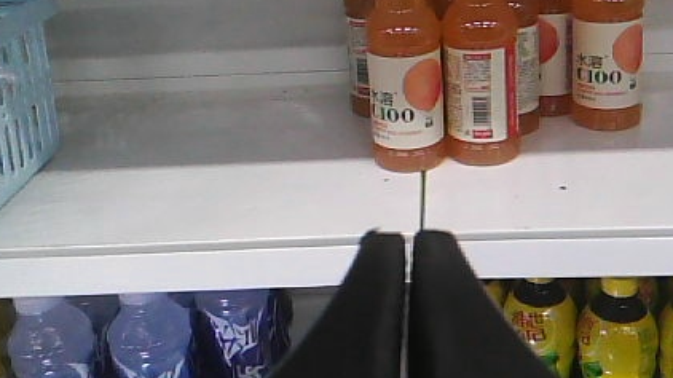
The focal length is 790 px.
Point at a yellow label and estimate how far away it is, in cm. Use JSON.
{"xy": [617, 351], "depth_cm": 66.7}
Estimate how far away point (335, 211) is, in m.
0.616
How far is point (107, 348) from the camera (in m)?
0.736
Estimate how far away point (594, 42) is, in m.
0.705
